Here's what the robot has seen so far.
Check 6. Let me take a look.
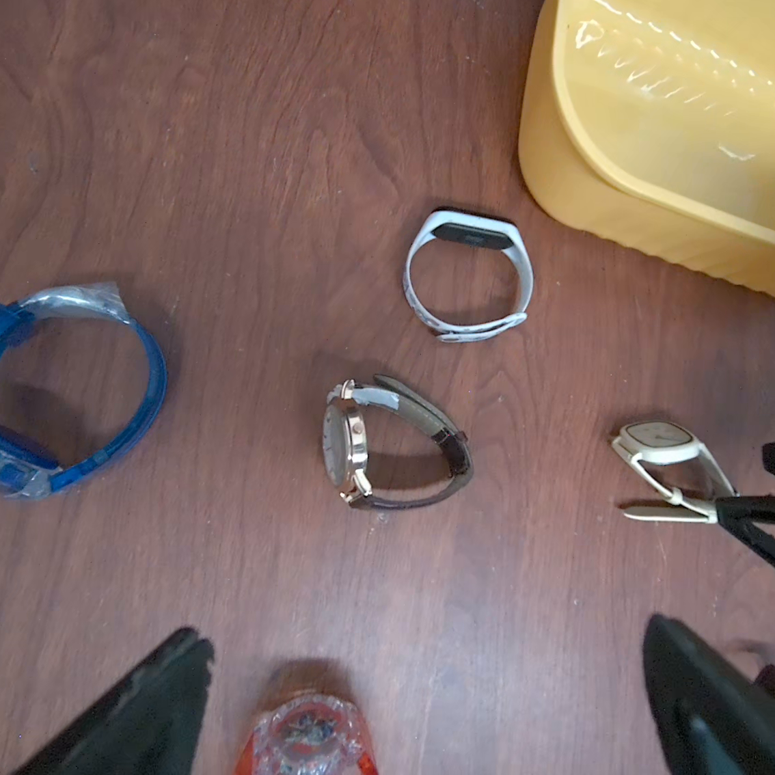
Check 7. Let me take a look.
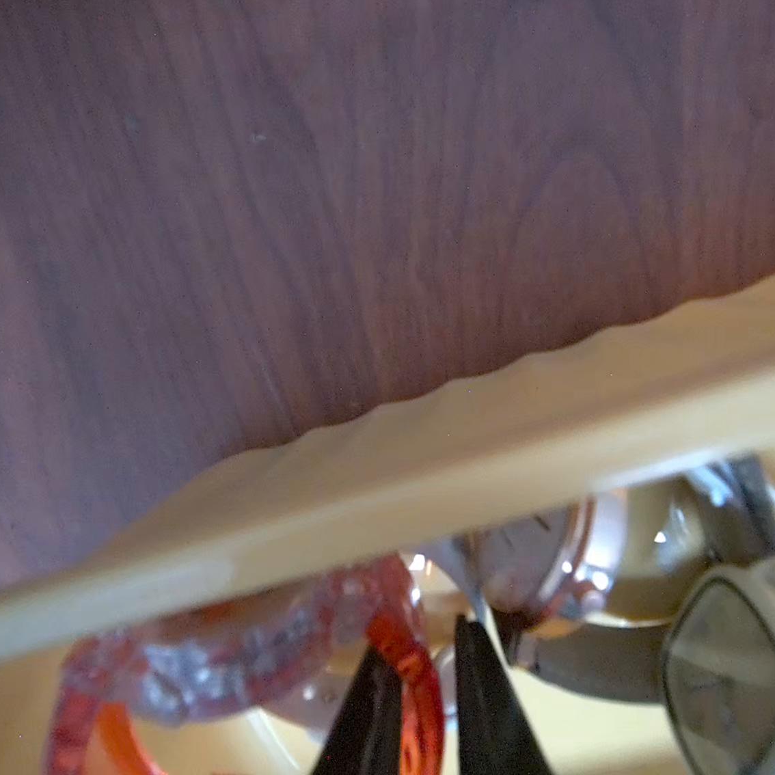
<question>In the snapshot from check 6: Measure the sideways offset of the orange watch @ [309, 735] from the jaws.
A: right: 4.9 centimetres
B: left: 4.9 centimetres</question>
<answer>B</answer>
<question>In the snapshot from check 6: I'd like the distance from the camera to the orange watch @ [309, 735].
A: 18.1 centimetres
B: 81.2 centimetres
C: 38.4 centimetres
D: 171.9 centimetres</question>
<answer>A</answer>
